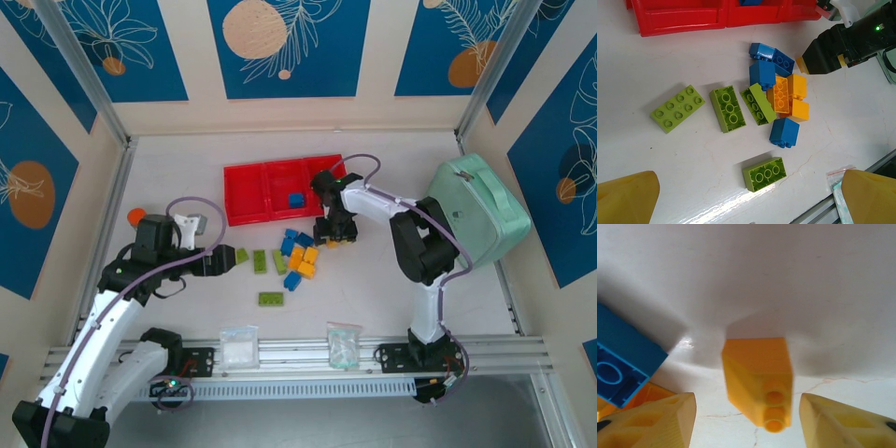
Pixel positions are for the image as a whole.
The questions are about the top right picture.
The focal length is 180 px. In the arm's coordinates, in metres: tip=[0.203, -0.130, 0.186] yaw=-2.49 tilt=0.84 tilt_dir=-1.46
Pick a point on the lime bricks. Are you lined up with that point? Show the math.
Lime bricks: pixel (728, 109)
Where the gripper would land, going straight down: (684, 167)
Error right in the image ≈ 0.053 m
Error up in the image ≈ 0.081 m
Image right, in the arm's axes = (cos(yaw), sin(yaw)) = (cos(-2.49), sin(-2.49)) = (-0.795, -0.606)
Image up, in the arm's axes = (-sin(yaw), cos(yaw)) = (0.606, -0.795)
Move = error right × image right + error up × image up = 0.053 × (-0.795, -0.606) + 0.081 × (0.606, -0.795) = (0.007, -0.097) m
Goal = tip + move = (0.203, -0.130) + (0.007, -0.097) = (0.210, -0.227) m
Distance to move = √(0.007² + (-0.097)²) = 0.097 m
Lined up (within 0.02 m)? 0.097 ≥ 0.02, so no
